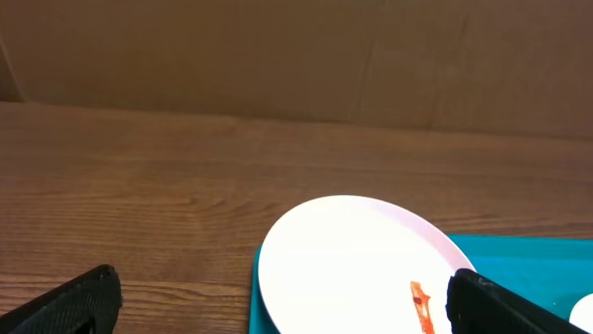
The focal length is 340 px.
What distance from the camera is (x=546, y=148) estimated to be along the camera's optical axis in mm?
619

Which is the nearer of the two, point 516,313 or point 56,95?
point 516,313

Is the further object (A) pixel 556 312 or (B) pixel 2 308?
(A) pixel 556 312

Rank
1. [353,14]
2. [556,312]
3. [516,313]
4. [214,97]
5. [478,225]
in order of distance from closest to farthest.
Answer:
[516,313] → [556,312] → [478,225] → [353,14] → [214,97]

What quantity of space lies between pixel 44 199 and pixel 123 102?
28.2cm

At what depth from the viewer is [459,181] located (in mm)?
492

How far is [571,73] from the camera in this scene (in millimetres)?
605

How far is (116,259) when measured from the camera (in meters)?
0.304

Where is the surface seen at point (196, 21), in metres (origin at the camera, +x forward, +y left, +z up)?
(0.527, 0.158, 0.230)

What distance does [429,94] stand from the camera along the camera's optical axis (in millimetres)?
612

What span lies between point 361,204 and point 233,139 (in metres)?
0.259

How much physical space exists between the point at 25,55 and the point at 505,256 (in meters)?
0.753

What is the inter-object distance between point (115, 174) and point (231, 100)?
0.251 metres

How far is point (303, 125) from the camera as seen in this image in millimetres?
598

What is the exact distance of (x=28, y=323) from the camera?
0.202ft

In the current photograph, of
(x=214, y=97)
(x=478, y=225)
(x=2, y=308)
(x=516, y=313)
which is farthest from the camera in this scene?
(x=214, y=97)

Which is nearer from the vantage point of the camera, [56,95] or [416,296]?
[416,296]

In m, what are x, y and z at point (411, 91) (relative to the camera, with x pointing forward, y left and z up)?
(0.606, -0.204, 0.134)

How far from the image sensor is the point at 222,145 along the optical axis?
0.509 meters

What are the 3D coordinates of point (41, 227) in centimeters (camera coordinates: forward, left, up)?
(32.7, 25.5, -6.0)

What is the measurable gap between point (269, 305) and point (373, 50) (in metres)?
0.454

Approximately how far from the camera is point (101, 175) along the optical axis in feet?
1.349

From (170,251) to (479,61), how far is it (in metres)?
0.568
